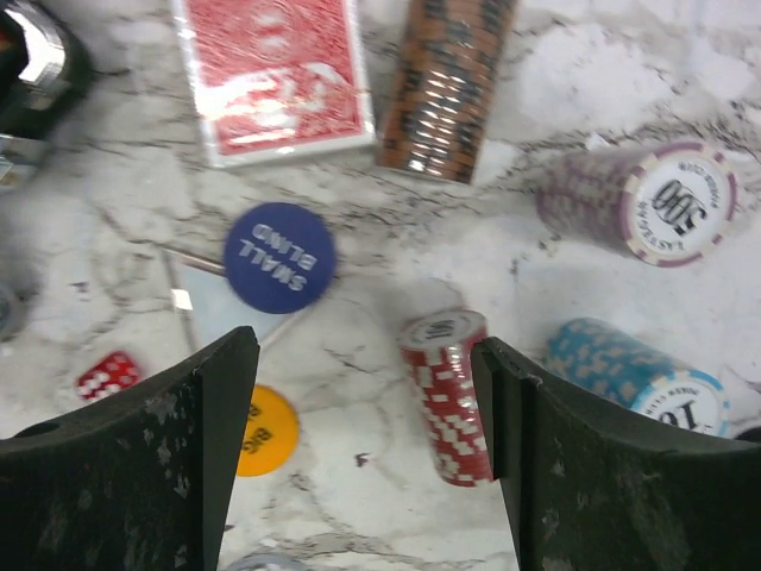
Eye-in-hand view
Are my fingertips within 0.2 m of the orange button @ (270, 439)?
Yes
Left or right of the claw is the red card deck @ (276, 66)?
Left, that's it.
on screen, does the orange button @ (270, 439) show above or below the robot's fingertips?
In the image, the orange button @ (270, 439) is below the robot's fingertips.
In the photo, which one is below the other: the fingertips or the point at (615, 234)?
In the photo, the fingertips are below the point at (615, 234).
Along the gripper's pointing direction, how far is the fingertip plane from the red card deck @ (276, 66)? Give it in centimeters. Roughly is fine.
The red card deck @ (276, 66): 9 cm.
